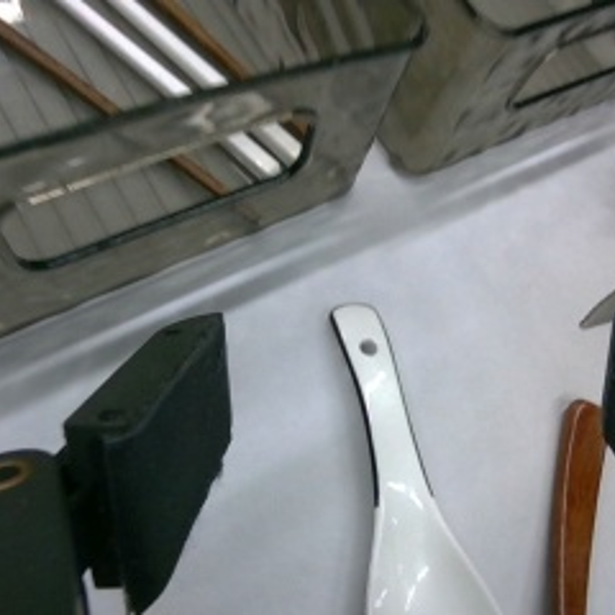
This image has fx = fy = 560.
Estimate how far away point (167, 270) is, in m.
0.185
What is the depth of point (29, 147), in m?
0.107
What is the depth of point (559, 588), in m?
0.176
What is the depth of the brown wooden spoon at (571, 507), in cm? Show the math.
Real span ≈ 1.5 cm
Endpoints: (554, 505), (595, 510)
Apparent span = sqrt((595 - 554)^2 + (510 - 505)^2) = 41 px
Distance from the camera = focal length * real span / apparent span = 560 * 1.5 / 41 = 20.5 cm
